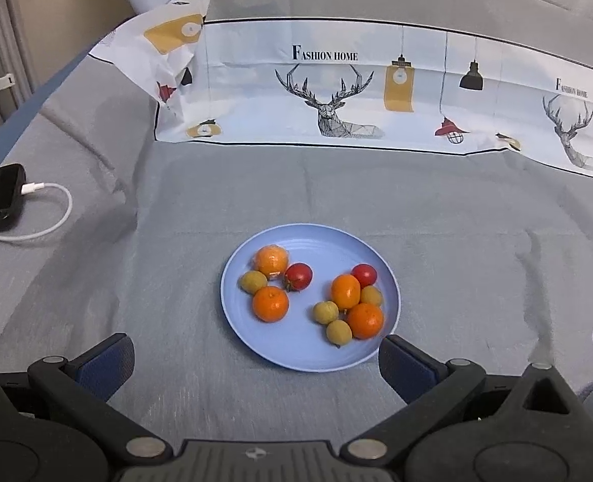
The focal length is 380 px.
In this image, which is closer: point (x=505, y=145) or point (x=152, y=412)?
point (x=152, y=412)

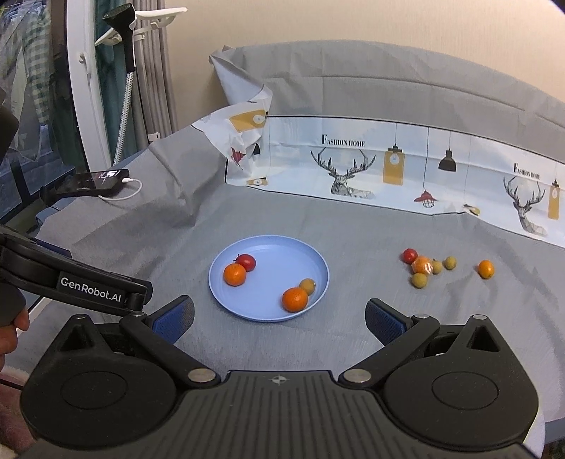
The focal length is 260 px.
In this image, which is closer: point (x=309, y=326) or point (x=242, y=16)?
point (x=309, y=326)

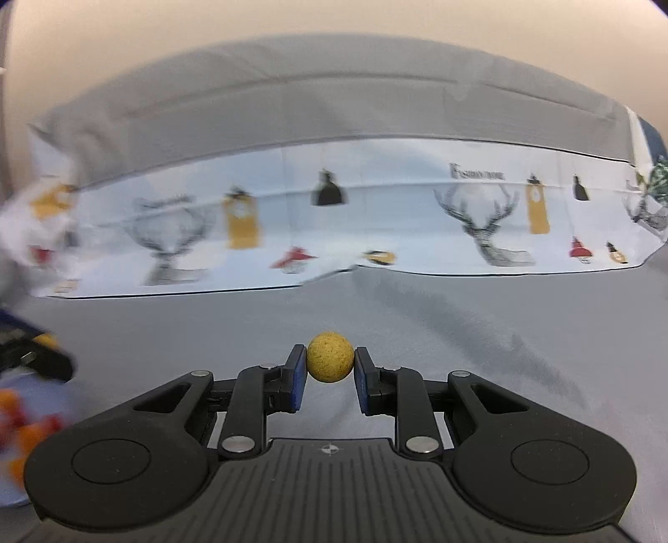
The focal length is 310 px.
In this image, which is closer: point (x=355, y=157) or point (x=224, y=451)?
point (x=224, y=451)

